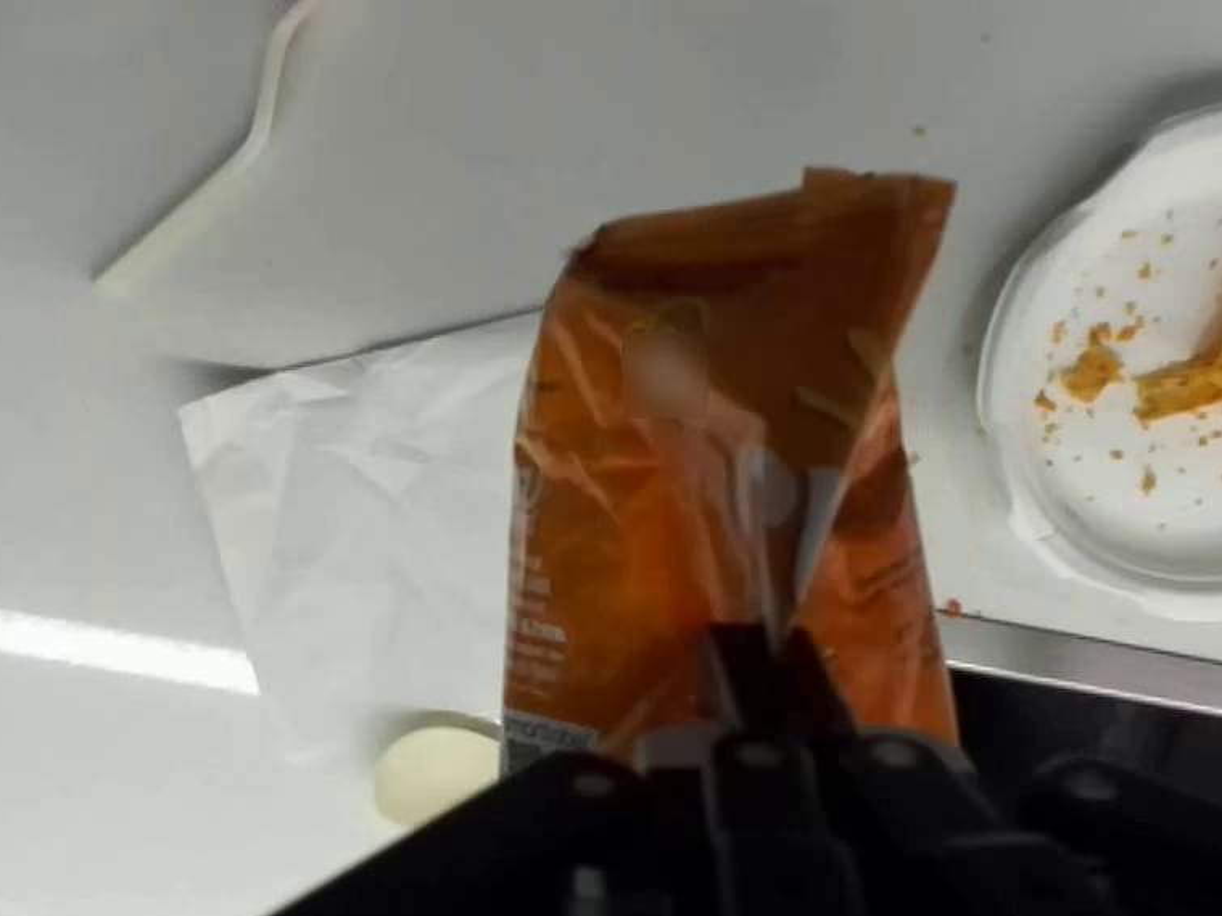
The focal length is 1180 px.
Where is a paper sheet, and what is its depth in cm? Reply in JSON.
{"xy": [361, 515], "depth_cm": 35.8}
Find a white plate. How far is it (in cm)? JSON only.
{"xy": [1192, 532], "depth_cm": 37.0}
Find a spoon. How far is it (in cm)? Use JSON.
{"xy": [435, 775], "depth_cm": 37.9}
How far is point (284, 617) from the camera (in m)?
0.365
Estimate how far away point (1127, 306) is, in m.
0.350
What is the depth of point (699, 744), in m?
0.140
